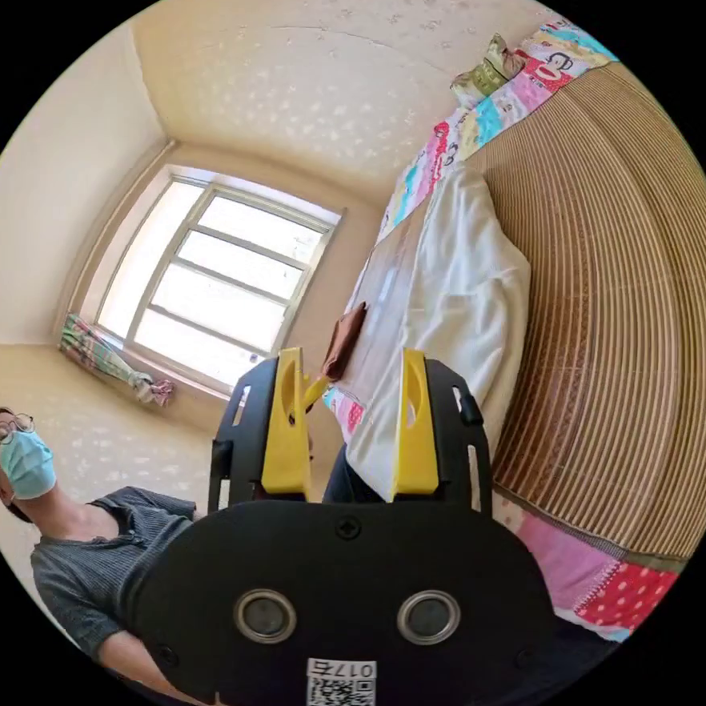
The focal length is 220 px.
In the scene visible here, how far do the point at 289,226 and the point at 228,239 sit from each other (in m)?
0.581

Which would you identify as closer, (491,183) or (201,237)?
(491,183)

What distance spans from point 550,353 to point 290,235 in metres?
2.173

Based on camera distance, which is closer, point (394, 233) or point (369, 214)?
point (394, 233)

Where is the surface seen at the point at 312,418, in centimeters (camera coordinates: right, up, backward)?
(-32.5, -52.3, -174.5)

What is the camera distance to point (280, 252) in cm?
186.5

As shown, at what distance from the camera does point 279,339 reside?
5.833ft

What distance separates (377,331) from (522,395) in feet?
1.809

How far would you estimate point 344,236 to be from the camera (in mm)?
1764

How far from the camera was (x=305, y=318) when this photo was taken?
66.78 inches

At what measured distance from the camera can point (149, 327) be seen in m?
1.539

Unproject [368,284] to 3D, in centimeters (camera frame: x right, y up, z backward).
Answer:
(7.8, 34.1, -109.2)

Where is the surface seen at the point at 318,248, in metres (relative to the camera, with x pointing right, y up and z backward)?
(-0.308, 0.933, -1.874)

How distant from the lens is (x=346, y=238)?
176.8cm

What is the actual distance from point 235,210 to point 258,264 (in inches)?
26.79

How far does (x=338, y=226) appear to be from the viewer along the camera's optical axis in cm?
174.9

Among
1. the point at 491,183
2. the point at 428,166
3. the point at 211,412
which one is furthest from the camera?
the point at 211,412

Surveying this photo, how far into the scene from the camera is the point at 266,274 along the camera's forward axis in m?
1.820

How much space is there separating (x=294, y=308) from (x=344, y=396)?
1.113 meters

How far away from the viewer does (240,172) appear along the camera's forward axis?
4.960 ft

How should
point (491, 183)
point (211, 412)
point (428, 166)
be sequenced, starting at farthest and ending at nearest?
point (211, 412) → point (428, 166) → point (491, 183)

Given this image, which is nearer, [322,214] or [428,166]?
[428,166]

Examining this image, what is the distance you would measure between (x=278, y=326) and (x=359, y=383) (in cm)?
135.8
